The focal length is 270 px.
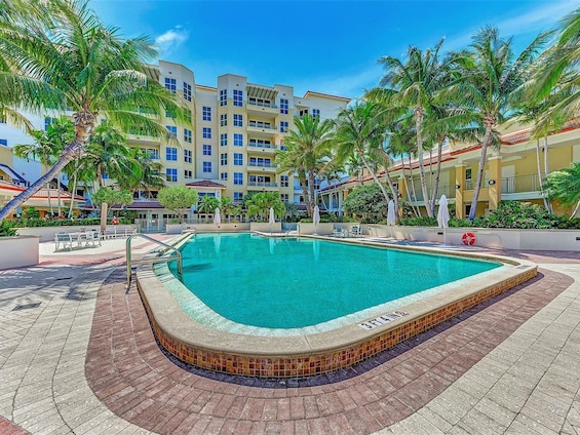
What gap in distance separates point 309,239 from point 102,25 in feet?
50.3

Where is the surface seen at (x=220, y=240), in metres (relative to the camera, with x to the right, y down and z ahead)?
(-5.15, 1.73, 20.18)

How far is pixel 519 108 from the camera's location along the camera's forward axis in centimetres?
1533

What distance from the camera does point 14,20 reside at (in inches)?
369

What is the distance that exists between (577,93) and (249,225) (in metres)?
25.0

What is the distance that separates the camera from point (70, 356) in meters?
3.35

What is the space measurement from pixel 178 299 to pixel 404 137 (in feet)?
65.4

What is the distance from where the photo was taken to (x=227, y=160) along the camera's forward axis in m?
36.4

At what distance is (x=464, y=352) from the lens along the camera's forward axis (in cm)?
324

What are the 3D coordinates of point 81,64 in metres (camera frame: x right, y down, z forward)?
(-7.90, -5.84, 10.57)

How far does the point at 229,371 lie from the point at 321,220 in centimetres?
2326

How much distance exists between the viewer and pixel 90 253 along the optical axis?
12173mm

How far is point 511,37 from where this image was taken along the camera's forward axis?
14.0m

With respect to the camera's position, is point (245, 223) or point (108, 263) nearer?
point (108, 263)

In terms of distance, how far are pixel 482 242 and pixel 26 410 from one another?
16593 mm

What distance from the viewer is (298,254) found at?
42.6 ft

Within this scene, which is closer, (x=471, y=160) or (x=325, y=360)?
(x=325, y=360)

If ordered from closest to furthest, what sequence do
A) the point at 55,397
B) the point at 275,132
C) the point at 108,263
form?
1. the point at 55,397
2. the point at 108,263
3. the point at 275,132

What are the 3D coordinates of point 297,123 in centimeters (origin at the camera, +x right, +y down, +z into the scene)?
(76, -918, 2620)

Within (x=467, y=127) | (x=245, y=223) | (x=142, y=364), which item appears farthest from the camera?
(x=245, y=223)

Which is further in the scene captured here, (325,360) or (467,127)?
(467,127)

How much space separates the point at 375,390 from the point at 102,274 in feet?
26.8

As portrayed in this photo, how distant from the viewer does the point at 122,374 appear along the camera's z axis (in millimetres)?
2936
